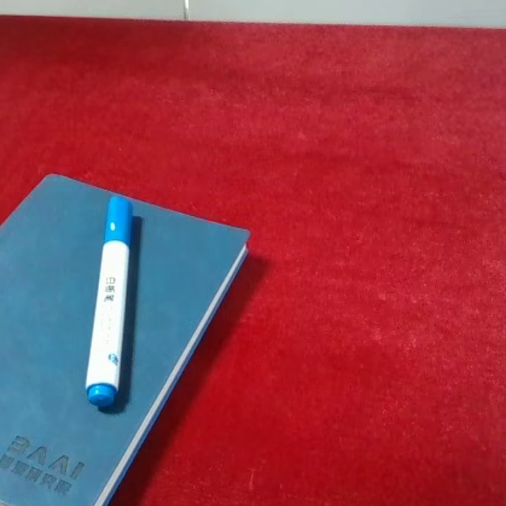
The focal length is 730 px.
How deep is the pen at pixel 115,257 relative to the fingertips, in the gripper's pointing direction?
About 30.4 centimeters along the axis.
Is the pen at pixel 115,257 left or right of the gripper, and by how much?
Probably 5.7 centimeters left.
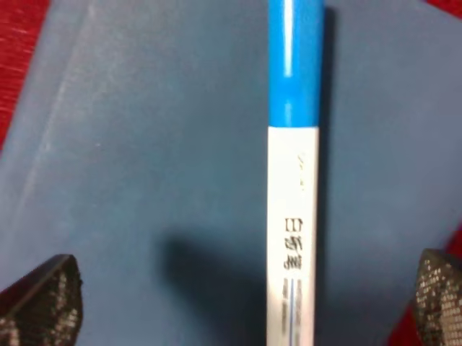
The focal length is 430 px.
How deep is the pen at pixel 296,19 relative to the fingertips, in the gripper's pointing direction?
About 2.9 centimeters along the axis.
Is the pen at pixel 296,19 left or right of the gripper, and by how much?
Probably 1.4 centimeters right.
